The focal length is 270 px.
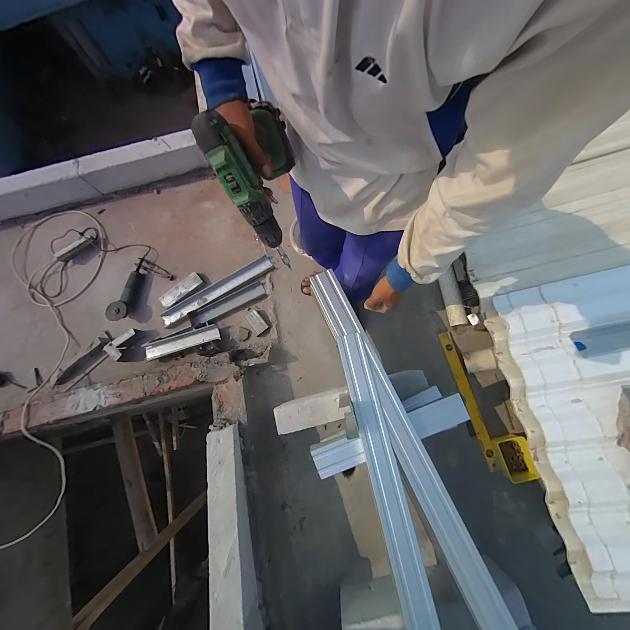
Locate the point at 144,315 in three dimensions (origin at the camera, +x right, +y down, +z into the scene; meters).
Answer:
(-0.833, 0.001, 1.329)

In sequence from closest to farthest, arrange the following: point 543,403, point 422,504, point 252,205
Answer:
1. point 252,205
2. point 422,504
3. point 543,403

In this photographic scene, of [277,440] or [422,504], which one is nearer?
[422,504]

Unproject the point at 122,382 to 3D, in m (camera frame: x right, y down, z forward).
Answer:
(-0.782, 0.274, 1.109)

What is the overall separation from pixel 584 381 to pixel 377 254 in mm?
729

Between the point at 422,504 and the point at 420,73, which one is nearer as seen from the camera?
the point at 420,73

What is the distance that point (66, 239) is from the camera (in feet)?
4.568

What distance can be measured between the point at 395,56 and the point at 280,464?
49.47 inches

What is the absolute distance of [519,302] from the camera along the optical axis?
88.8cm

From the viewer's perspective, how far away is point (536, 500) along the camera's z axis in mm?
1094

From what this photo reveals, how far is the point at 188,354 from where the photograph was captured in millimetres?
1241

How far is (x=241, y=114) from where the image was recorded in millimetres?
383

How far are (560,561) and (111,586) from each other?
2.340 m

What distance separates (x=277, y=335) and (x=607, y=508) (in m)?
1.199

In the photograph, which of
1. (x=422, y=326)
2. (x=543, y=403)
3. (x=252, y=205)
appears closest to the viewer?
(x=252, y=205)

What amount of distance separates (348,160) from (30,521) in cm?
186.3

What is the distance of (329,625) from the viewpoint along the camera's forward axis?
1.031 m

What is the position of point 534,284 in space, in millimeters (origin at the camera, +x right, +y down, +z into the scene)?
(738, -102, 915)

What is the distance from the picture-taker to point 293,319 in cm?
130.7

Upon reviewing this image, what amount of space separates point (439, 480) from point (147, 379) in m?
1.098

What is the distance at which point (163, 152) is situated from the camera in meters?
1.325

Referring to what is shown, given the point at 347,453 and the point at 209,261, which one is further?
the point at 209,261

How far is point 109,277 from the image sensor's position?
54.17 inches
